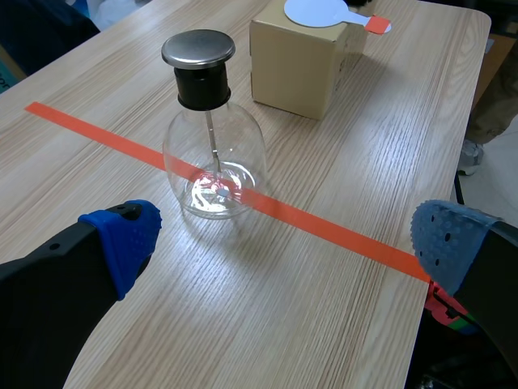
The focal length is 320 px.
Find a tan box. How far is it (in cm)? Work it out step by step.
Pixel: (301, 64)
Opposite edges: (282, 109), (310, 27)
Size in pixels = sqrt((310 - 282)**2 + (109 - 27)**2) = 87 px
Real size ~ 10.3 cm
Distance from the camera = focal length * real size / size in pixels = 320 * 10.3 / 87 = 37.9 cm
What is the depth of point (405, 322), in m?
0.250
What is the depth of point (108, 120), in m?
0.403
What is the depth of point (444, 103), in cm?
40.1
